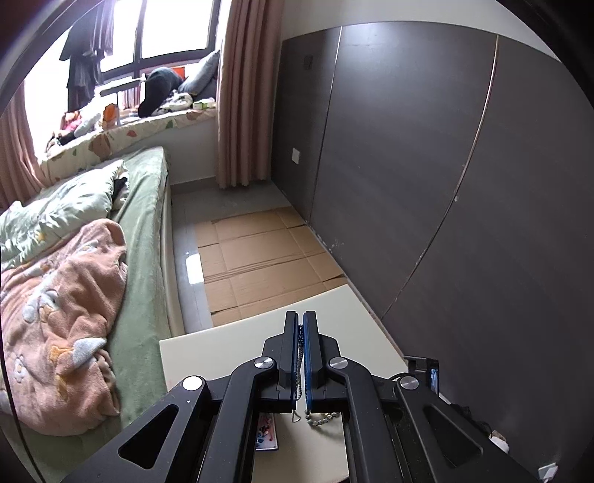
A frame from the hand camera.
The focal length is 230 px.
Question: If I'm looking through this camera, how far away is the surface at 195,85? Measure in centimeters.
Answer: 122.4

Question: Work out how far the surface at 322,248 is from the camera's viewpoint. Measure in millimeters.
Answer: 1294

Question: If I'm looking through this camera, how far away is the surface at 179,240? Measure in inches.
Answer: 48.3

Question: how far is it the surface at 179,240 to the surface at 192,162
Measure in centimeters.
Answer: 66.2

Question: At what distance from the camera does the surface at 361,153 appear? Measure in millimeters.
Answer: 843

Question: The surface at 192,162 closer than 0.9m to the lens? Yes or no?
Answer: No.

